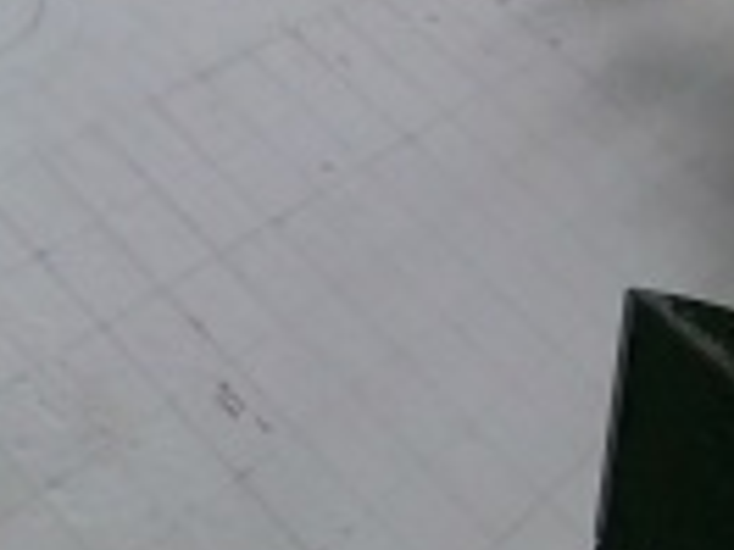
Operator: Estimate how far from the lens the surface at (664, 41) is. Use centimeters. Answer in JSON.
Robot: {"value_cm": 43.5}
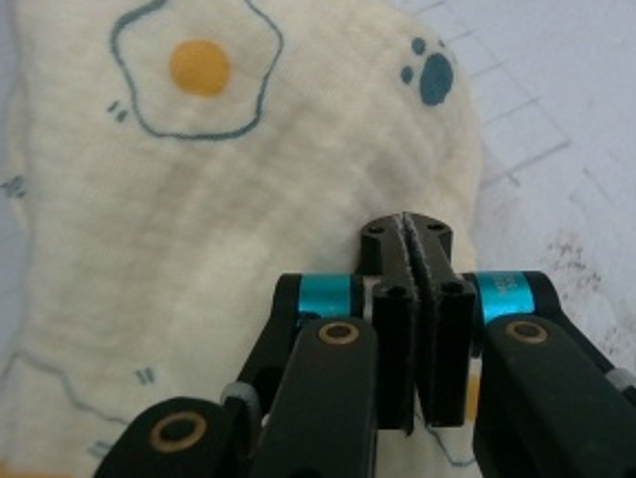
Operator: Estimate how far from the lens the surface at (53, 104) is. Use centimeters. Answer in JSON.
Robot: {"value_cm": 13.1}
